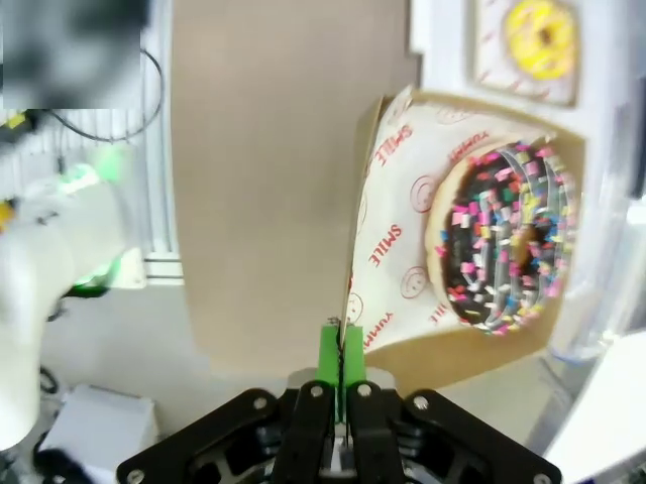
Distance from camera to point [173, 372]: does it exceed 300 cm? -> No
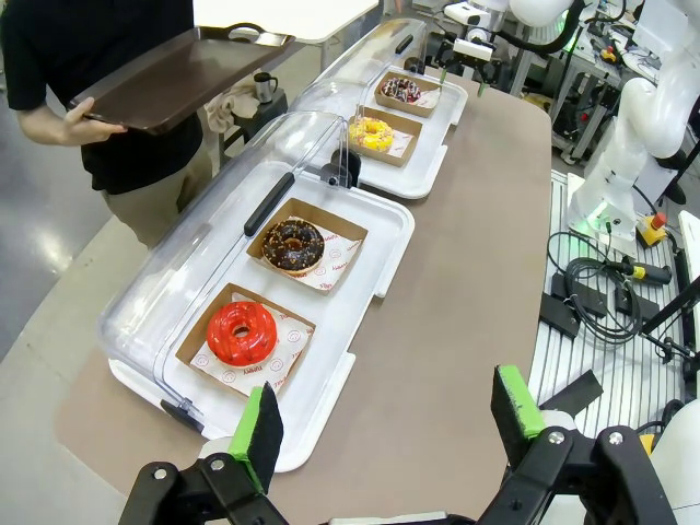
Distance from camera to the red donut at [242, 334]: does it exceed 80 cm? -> No
